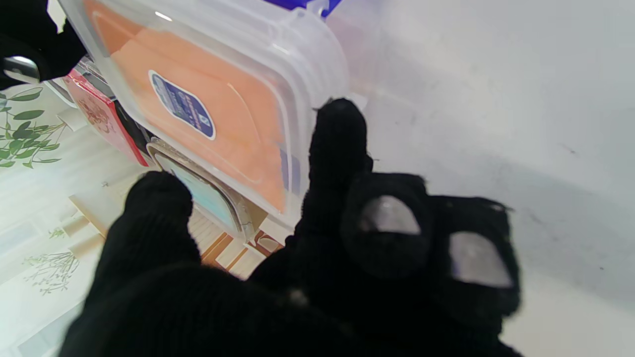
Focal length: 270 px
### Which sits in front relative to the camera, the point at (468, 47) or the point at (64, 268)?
The point at (468, 47) sits closer.

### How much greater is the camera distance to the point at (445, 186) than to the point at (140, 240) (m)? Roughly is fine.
About 0.12 meters further away.

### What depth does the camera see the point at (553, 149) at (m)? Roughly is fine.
0.14 meters.

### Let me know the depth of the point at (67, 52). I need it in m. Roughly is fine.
Its depth is about 0.19 meters.

